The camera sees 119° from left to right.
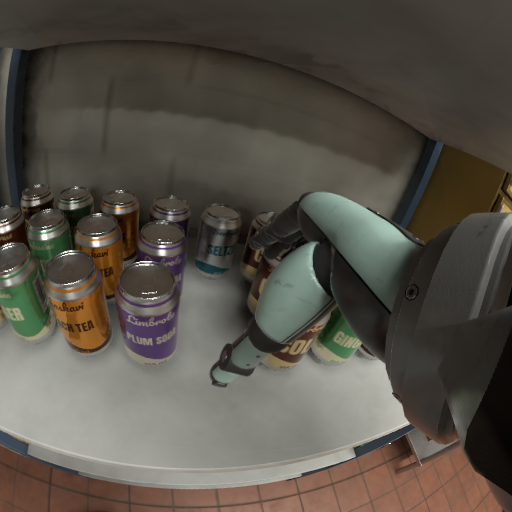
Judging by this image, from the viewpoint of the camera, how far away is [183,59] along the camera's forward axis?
0.329m

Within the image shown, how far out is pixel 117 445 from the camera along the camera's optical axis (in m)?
0.166

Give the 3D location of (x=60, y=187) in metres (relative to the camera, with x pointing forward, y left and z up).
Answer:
(0.410, 0.434, 0.152)

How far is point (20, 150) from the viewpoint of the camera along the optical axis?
0.317 m

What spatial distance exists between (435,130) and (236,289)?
502 mm

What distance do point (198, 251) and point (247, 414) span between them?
0.259m

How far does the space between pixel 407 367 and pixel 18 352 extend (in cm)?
37.9

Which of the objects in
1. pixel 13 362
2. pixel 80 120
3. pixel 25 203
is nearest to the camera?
pixel 13 362

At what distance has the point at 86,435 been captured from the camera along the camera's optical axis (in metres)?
0.160

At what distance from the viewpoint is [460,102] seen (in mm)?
167

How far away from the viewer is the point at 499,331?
0.038 ft

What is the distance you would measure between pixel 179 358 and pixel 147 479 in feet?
1.468

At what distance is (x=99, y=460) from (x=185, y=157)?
0.492 metres

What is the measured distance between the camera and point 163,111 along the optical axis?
38.0 centimetres

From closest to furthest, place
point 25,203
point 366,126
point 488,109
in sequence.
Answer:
1. point 488,109
2. point 25,203
3. point 366,126

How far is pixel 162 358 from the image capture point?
0.243 meters

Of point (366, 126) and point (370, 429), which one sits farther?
point (366, 126)

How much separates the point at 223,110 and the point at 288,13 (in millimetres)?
280

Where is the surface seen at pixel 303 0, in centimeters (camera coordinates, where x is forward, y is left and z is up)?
(11.2, -3.6, 19.5)

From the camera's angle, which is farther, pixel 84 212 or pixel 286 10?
pixel 84 212

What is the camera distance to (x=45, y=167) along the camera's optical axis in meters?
0.374

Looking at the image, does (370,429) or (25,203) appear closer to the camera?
(370,429)

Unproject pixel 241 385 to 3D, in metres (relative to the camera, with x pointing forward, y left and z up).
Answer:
(0.272, 0.018, -0.159)
